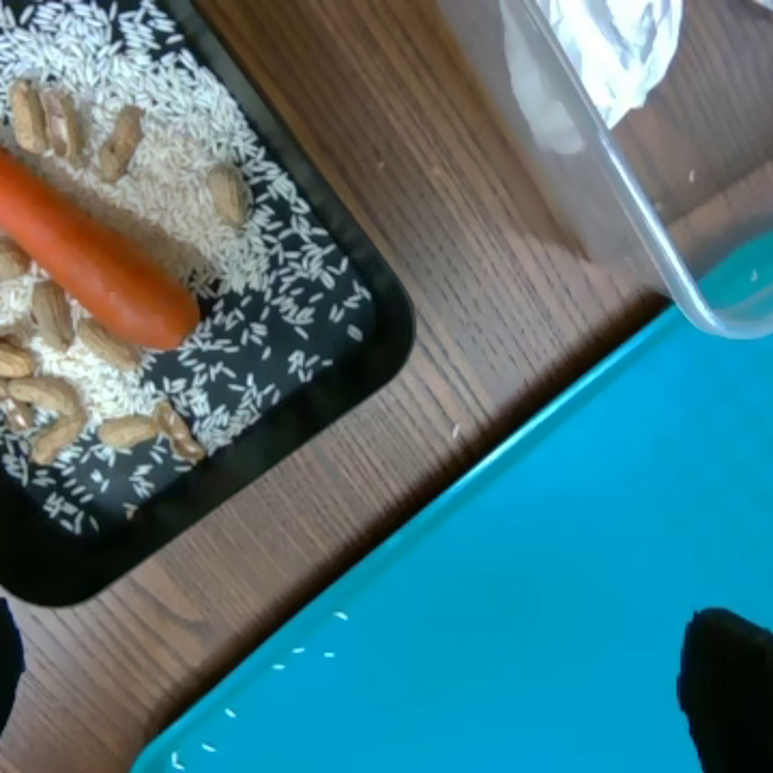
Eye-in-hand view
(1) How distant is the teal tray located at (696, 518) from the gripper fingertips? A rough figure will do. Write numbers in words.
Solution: Two hundred sixty-eight millimetres
